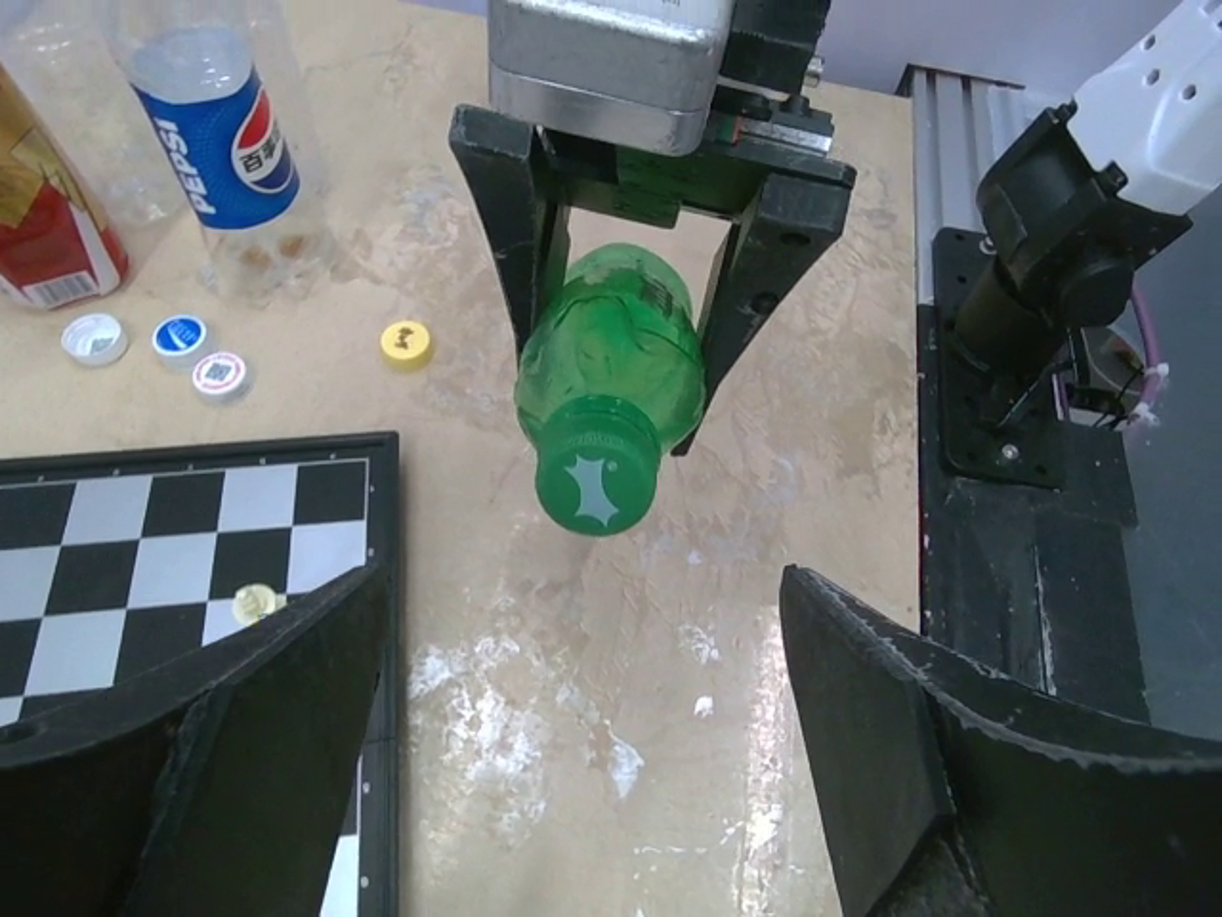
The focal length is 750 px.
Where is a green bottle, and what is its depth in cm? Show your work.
Pixel: (608, 352)
Edges: (527, 343), (686, 435)
Size in the image = √((686 − 527)² + (435 − 343)²) = 184 px
True size ≈ 5.5 cm
Depth = focal length × true size ÷ size in the image = 750 × 5.5 ÷ 184 = 22.4 cm
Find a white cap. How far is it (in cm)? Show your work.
Pixel: (88, 339)
Edges: (62, 340), (126, 340)
Size in the image = 126 − 62 = 64 px
True size ≈ 3.6 cm
Depth = focal length × true size ÷ size in the image = 750 × 3.6 ÷ 64 = 42.2 cm
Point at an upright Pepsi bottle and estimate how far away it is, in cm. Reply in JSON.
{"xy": [216, 134], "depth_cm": 35.2}
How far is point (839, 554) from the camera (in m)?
0.406
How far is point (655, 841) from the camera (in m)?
0.330
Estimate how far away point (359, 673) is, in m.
0.133
